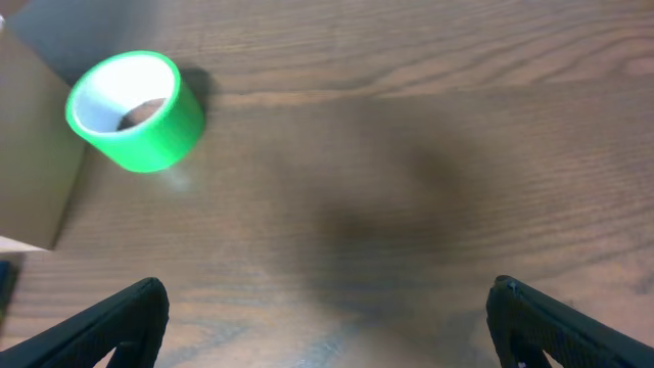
What is the depth value of the green roll? Reply in plain English. Answer: The camera is 28.7 centimetres from the green roll.
how wide is the green roll, more than 5 centimetres? Reply YES or NO. Answer: YES
